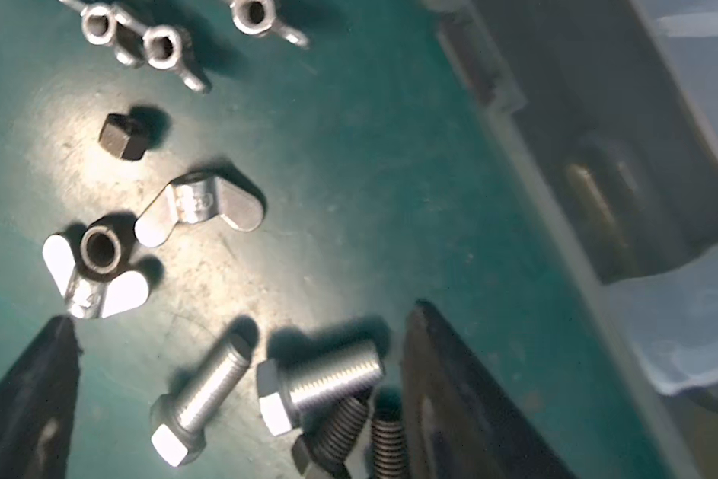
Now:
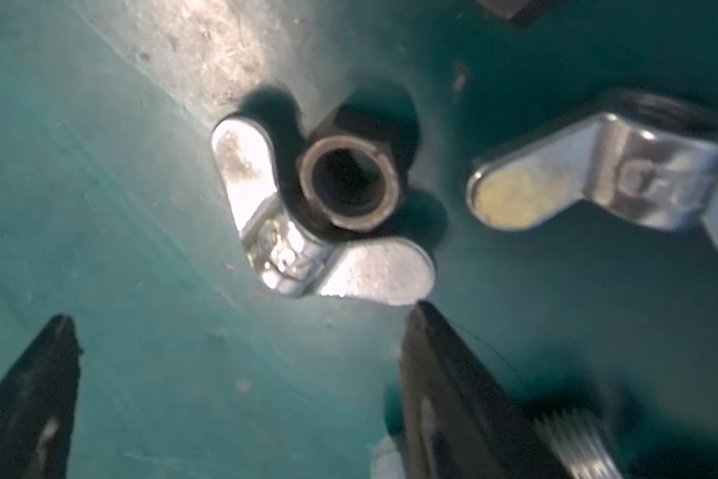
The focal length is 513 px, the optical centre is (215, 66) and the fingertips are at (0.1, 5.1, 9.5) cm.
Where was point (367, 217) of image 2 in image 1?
[112, 264]
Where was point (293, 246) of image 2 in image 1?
[84, 290]
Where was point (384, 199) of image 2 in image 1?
[116, 252]
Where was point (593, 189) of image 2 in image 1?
[173, 216]
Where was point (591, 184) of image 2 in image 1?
[172, 214]
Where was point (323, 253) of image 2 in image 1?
[98, 289]
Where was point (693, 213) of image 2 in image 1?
[210, 212]
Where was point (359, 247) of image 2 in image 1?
[112, 280]
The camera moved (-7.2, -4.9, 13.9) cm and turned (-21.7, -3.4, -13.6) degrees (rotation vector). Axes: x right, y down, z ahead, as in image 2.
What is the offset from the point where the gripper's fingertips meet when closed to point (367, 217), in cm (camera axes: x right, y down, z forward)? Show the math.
Same point in image 1: (112, 264)
Lens distortion: small
With the camera's turn undone = (112, 264) rotated by (21.7, 3.4, 13.6) degrees = (130, 38)
Parallax in x = 130 - 367 = -237 px
Pixels from centre = 130 - 215 = -85 px
Depth = (focal length × move right - pixels from centre × move ahead) / parallax = (513 × (-7.2) - (-85) × 13.9) / (-237) = (-3693.6 - (-1181.5)) / (-237) = -2512.1 / (-237) = 10.6 cm
Right of the camera ≈ 3.1 cm
Down from the camera ≈ 2.9 cm
Offset = (right, down, depth) - fingertips = (3.1, 2.9, 10.6) - (0.1, 5.1, 9.5) = (3.0, -2.2, 1.1) cm
Is that point where the fingertips would close? no
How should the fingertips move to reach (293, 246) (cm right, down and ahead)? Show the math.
Same point in image 1: (84, 290)
Lens distortion: small, but non-square pixels can throw off triangulation
Estimated depth ≈ 11.4 cm
Right of the camera ≈ 1.7 cm
Down from the camera ≈ 3.7 cm
Offset = (right, down, depth) - fingertips = (1.7, 3.7, 11.4) - (0.1, 5.1, 9.5) = (1.6, -1.4, 1.9) cm
Is that point where the fingertips would close? no
